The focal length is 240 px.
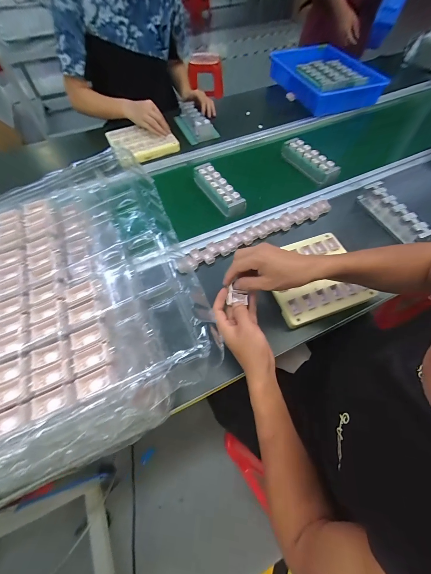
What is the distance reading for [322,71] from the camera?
87.4cm

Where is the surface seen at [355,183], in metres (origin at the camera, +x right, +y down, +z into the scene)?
(0.411, -0.305, 0.698)

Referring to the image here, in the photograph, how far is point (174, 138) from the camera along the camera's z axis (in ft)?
2.547

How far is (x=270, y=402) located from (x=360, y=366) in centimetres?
28.2

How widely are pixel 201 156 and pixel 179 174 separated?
0.098 metres

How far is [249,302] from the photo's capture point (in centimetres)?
42.3

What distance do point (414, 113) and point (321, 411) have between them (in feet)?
4.364

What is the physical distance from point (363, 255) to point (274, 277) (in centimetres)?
15.0

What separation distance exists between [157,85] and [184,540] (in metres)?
1.681

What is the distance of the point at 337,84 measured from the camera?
0.846 meters

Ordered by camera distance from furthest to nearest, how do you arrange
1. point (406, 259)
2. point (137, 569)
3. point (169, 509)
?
point (169, 509), point (137, 569), point (406, 259)

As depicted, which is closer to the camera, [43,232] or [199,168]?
[43,232]

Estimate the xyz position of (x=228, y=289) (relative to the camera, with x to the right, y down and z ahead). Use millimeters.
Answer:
(23, 5, 415)

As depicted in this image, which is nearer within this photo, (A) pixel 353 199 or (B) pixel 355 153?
(A) pixel 353 199

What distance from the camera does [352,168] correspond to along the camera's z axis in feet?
3.756

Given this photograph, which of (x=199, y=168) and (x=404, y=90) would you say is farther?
(x=404, y=90)

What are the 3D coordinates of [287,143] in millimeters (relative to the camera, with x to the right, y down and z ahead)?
(227, -453, 752)

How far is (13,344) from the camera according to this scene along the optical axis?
0.263 metres

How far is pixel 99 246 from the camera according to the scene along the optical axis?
340 millimetres

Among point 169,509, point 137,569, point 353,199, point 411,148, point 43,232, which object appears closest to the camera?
point 43,232

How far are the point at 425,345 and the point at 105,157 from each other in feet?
2.182

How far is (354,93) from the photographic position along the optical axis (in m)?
0.851

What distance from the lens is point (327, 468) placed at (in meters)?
0.432
